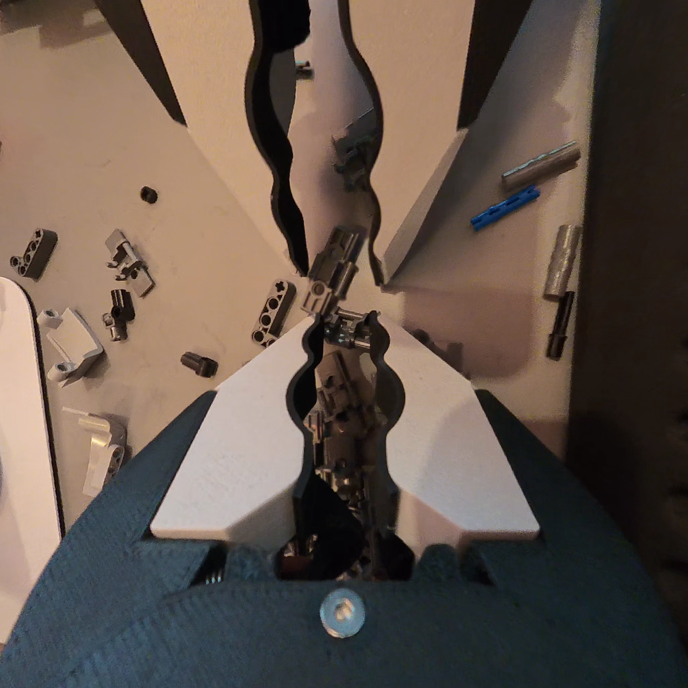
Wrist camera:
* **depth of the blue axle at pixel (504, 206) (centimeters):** 13.5
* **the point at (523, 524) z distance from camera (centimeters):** 6.3
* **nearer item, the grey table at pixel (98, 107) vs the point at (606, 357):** point at (606, 357)
